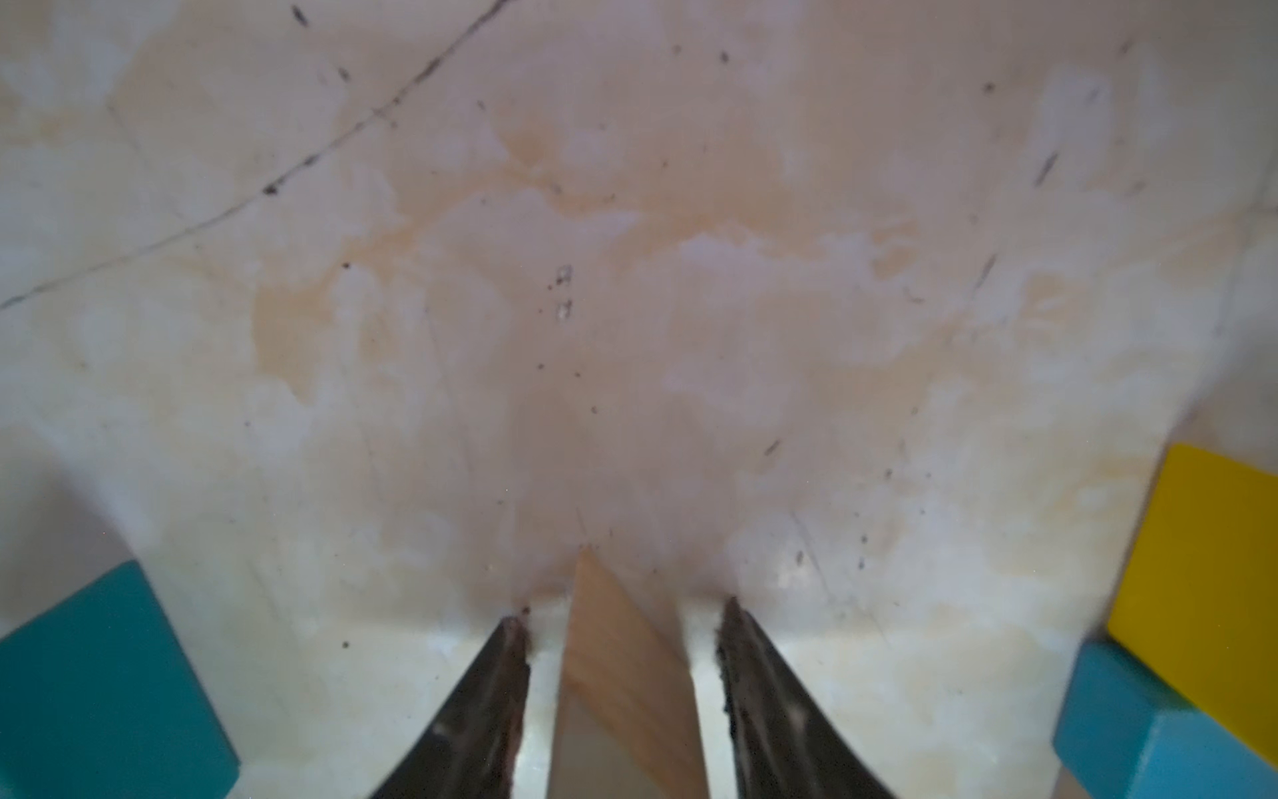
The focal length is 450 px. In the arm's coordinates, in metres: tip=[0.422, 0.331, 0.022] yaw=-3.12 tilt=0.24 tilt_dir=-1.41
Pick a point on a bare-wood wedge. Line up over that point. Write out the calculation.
Bare-wood wedge: pixel (624, 690)
Going straight down, the gripper lands at: (626, 639)
Offset right in the picture ≈ 0.000 m
Offset up in the picture ≈ 0.000 m
Picture right, in the arm's axes = (cos(yaw), sin(yaw)) = (cos(-3.12), sin(-3.12)) = (-1.000, -0.022)
Picture up, in the arm's axes = (-sin(yaw), cos(yaw)) = (0.022, -1.000)
Move = offset right × picture right + offset up × picture up = 0.000 × (-1.000, -0.022) + 0.000 × (0.022, -1.000) = (0.000, 0.000) m
New position = tip + move = (0.422, 0.331) + (0.000, 0.000) = (0.422, 0.331) m
Length of the move = √(0.000² + 0.000²) = 0.000 m
Lined up to begin with (within 0.02 m)? 0.000 < 0.02, so yes
